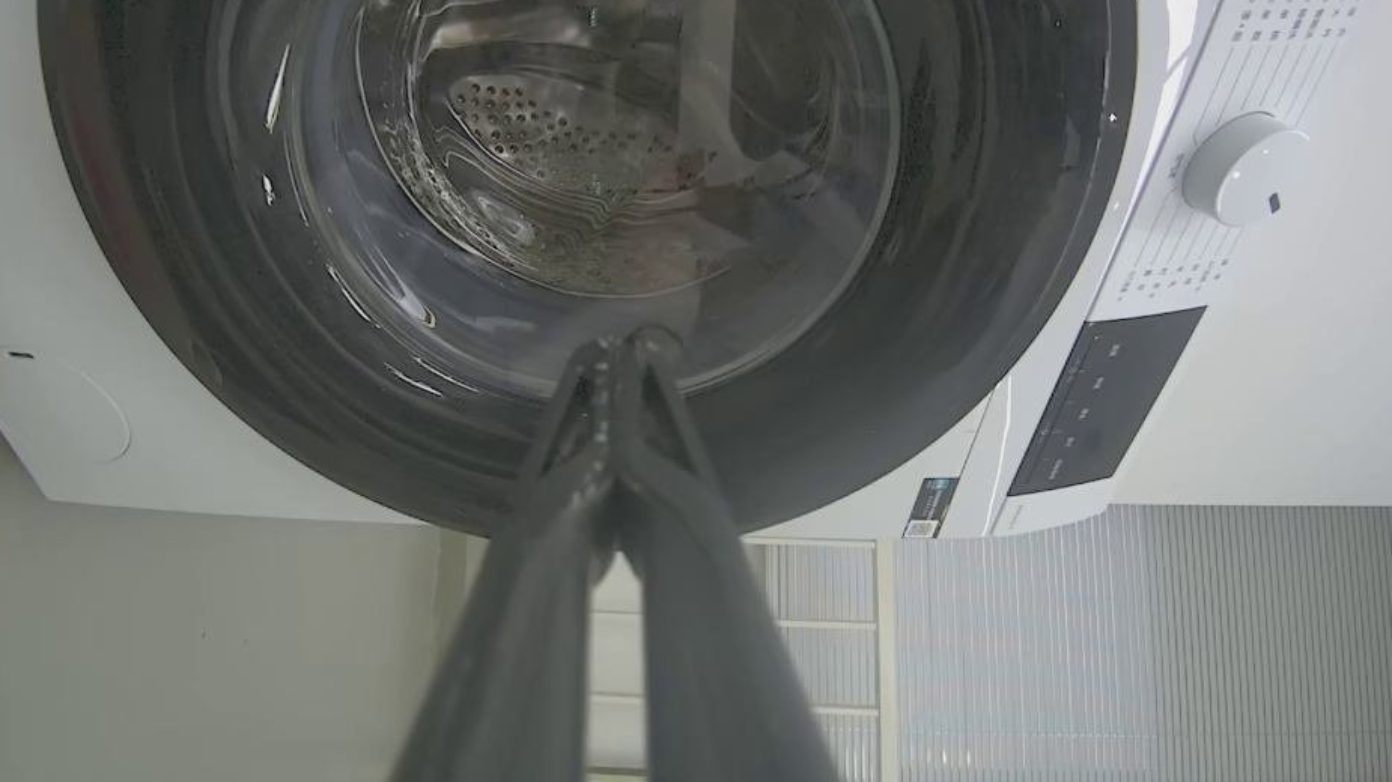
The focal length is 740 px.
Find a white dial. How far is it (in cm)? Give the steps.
Location: (1246, 170)
Edges: (1216, 220), (1269, 114)
Span in the image = sqrt((1269 - 1216)**2 + (220 - 114)**2) = 119 px
True span ~ 5.7 cm
Distance from the camera = focal length * true span / span in the image = 740 * 5.7 / 119 = 35.4 cm
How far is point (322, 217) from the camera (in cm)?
40.5
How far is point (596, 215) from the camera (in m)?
0.448
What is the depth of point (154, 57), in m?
0.336
